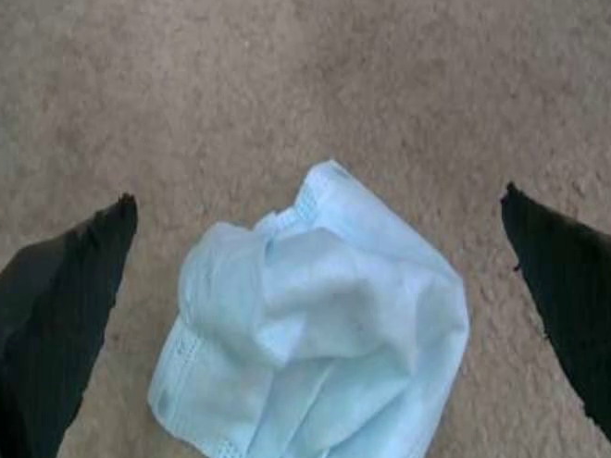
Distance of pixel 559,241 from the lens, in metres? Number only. 0.101
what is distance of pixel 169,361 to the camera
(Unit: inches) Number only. 6.4
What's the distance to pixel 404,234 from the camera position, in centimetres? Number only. 17.2
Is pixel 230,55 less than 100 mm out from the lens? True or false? false
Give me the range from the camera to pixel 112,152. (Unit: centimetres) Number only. 20.7
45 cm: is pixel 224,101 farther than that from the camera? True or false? false
